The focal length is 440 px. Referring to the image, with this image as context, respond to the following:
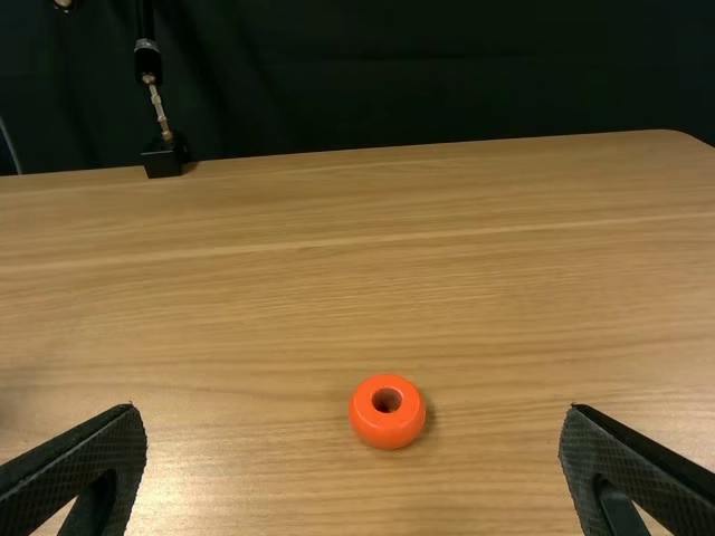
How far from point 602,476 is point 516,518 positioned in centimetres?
15.8

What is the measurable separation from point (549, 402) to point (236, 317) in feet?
0.745

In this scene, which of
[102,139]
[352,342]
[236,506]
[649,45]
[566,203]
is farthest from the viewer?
[102,139]

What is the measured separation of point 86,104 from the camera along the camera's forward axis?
68.3 cm

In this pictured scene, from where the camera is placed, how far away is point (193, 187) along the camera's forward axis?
53.8cm

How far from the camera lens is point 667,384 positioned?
0.264 m

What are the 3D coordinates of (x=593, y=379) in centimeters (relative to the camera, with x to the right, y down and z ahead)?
(15.4, 6.9, 27.1)

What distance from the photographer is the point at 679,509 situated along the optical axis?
6.1 centimetres

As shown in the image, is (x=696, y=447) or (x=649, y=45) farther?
(x=649, y=45)

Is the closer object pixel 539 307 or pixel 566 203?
pixel 539 307

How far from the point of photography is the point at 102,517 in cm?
8.1

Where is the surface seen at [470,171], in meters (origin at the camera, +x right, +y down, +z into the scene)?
(0.146, -0.119, 0.524)

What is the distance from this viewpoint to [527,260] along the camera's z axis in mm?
375

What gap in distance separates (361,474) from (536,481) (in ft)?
0.299

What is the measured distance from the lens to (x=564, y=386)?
268 mm

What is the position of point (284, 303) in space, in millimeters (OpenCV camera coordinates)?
(-53, 27, 349)

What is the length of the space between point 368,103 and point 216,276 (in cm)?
42.2

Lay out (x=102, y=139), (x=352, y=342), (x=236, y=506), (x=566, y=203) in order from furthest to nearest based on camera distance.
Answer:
(x=102, y=139)
(x=566, y=203)
(x=352, y=342)
(x=236, y=506)

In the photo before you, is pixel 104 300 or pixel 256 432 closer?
pixel 256 432

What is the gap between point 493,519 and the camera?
20.9cm

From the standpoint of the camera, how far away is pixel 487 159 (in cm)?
54.8

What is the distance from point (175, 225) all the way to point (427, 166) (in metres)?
0.304

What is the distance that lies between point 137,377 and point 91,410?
0.033m
